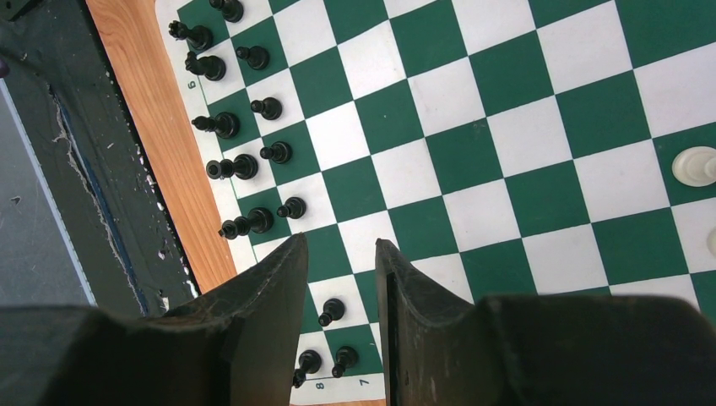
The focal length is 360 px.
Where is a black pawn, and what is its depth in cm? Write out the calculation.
Pixel: (346, 355)
Endpoints: (342, 375), (349, 347)
Apparent size = sqrt((349 - 342)^2 + (375 - 347)^2) = 29 px
True size ≈ 2.0 cm
Depth = focal length * true size / apparent size = 360 * 2.0 / 29 = 24.8 cm
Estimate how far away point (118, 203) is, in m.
0.319
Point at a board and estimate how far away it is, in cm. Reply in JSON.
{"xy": [488, 123], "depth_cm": 21.1}
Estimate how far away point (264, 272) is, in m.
0.104
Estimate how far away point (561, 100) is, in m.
0.197
